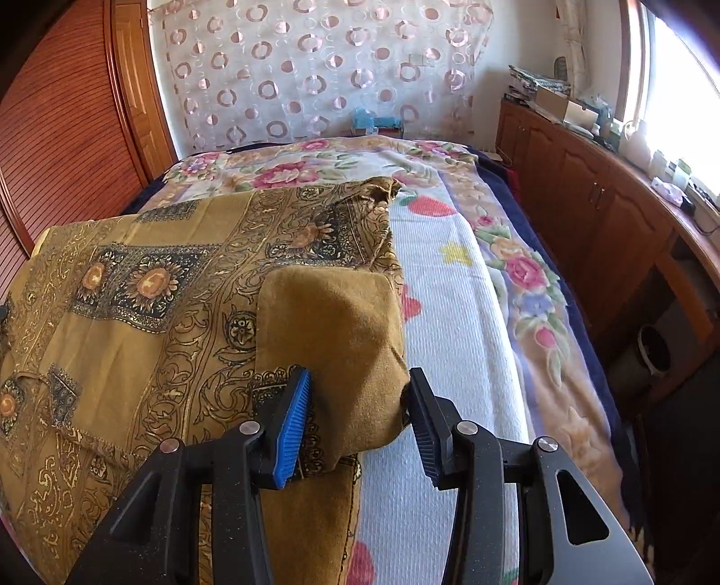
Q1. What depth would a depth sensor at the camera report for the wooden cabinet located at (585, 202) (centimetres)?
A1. 79.8 cm

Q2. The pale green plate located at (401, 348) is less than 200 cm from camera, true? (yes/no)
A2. can't see any pale green plate

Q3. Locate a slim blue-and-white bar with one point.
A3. slim blue-and-white bar not visible

